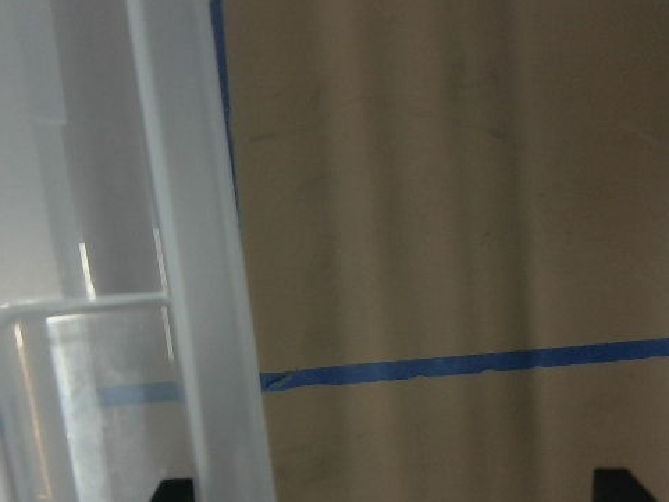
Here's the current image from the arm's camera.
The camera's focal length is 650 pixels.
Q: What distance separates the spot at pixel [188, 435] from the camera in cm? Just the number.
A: 32.8
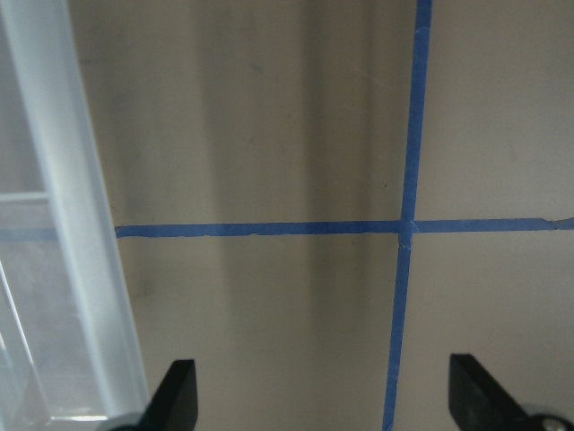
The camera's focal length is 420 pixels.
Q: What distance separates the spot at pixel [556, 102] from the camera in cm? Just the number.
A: 28.7
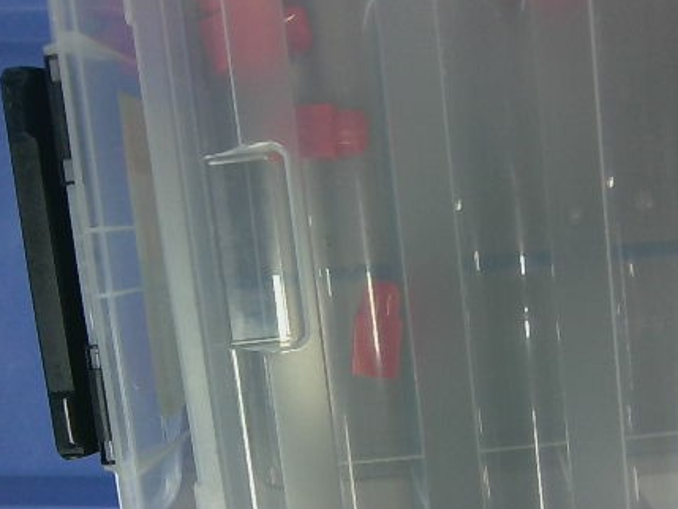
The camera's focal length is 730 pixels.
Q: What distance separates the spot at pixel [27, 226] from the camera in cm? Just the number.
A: 33.5
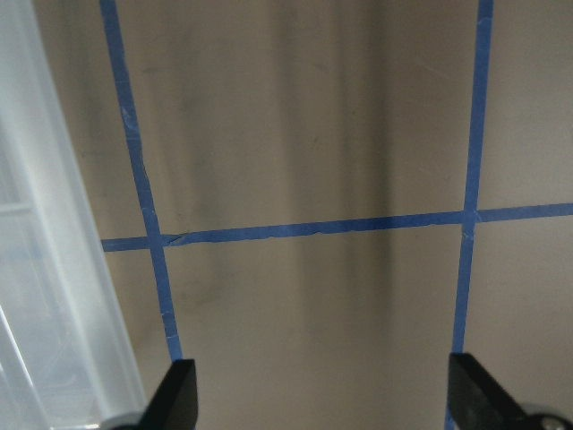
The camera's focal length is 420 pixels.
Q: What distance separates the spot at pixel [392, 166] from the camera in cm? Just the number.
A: 30.3
